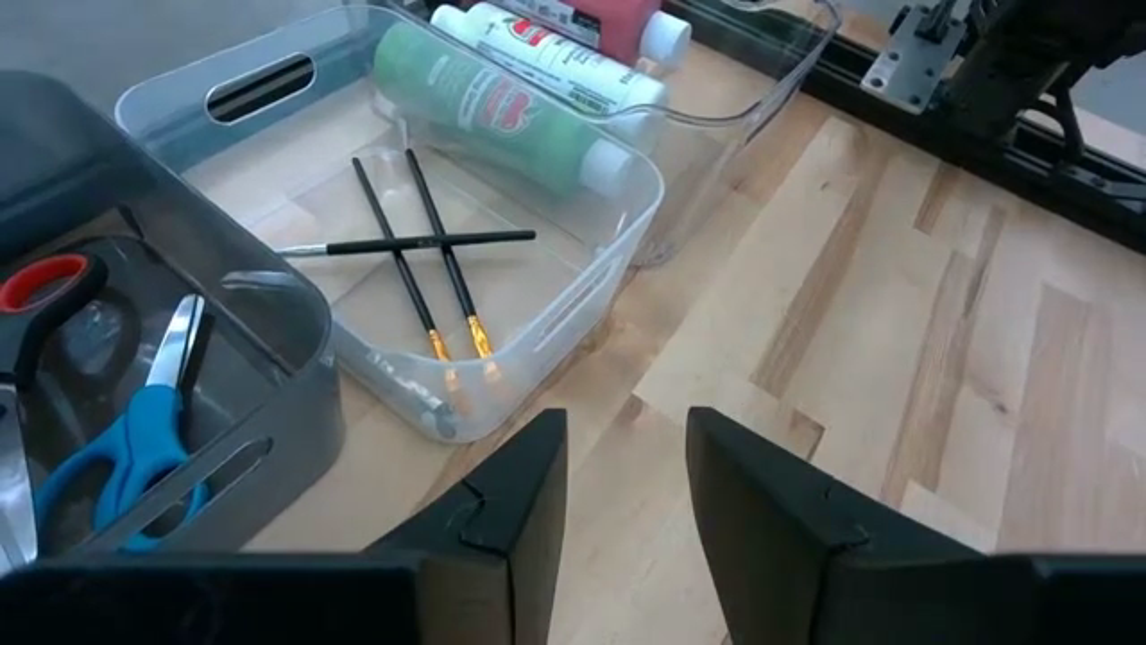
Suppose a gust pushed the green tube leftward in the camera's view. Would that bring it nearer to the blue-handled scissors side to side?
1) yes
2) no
1
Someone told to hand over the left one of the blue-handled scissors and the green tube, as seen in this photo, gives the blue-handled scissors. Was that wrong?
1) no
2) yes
1
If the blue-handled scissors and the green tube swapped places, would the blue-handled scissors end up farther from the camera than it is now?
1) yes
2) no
1
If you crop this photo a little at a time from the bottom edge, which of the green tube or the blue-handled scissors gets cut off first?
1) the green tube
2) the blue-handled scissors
2
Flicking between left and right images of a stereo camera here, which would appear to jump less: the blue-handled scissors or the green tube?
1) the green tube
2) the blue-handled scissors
1
